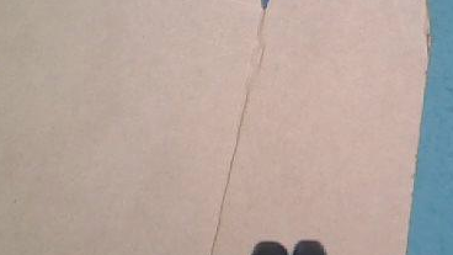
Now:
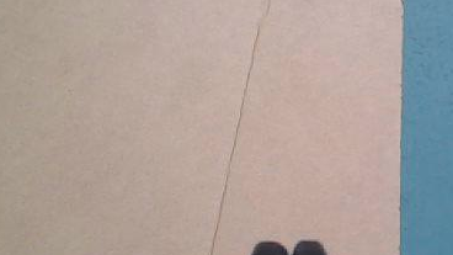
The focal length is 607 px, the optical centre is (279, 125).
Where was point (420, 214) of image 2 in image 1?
out of view
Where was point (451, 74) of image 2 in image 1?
out of view
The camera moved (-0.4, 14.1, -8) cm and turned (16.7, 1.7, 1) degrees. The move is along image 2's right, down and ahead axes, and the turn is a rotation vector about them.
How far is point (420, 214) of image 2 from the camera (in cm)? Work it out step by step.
In image 1: out of view, so can't triangulate
Depth by eye: about 34.5 cm
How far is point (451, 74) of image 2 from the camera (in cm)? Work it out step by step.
In image 1: out of view, so can't triangulate
Depth by eye: about 41.1 cm
